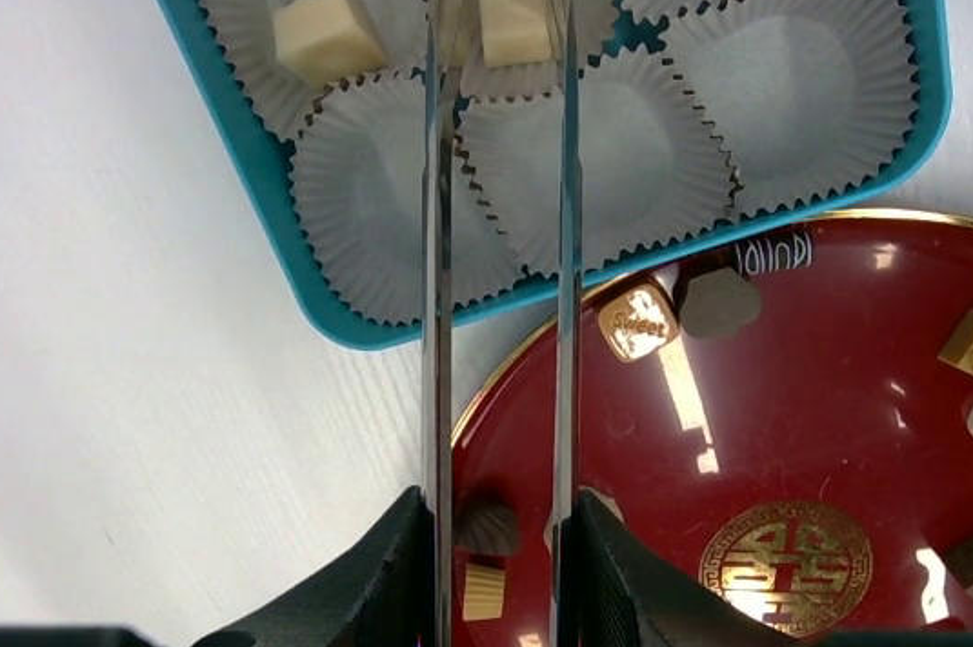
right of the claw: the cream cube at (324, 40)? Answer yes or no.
No

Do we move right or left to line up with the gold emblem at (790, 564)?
Right

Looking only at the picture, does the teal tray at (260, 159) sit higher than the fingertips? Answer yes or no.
Yes

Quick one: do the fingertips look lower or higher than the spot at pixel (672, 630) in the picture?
Higher

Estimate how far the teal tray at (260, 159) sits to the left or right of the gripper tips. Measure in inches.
2.8 inches left

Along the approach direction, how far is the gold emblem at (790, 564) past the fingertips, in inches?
Roughly 2.4 inches

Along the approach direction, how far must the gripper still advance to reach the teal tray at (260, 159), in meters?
Roughly 0.115 meters

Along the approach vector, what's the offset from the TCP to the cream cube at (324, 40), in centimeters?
Roughly 13.9 centimeters

